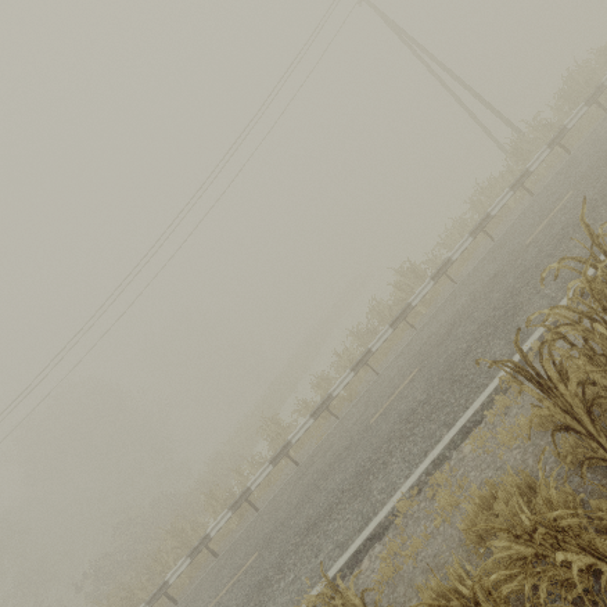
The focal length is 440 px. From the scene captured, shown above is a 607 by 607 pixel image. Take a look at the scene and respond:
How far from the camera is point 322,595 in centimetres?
509

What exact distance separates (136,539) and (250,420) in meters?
9.92

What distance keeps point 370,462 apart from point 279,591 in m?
2.78

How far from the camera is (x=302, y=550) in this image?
8900 millimetres

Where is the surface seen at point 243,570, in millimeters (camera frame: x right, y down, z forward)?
(-1364, 6307, 11167)

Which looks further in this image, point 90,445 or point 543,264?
point 90,445

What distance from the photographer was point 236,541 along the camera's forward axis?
47.3 feet

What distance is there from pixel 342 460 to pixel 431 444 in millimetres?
3610

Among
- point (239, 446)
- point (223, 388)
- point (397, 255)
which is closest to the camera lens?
point (239, 446)

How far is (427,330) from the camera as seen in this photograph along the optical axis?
1282cm

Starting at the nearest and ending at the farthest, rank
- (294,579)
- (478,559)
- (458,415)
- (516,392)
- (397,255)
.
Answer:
1. (478,559)
2. (516,392)
3. (458,415)
4. (294,579)
5. (397,255)

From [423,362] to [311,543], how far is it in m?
4.62

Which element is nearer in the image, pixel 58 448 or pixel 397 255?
pixel 58 448

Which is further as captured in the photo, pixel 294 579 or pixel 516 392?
pixel 294 579

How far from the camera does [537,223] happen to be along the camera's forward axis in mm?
10950

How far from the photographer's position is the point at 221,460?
29.7 metres

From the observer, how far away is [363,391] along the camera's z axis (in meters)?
14.5

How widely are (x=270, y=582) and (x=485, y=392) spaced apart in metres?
5.71

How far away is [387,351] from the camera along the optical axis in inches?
641
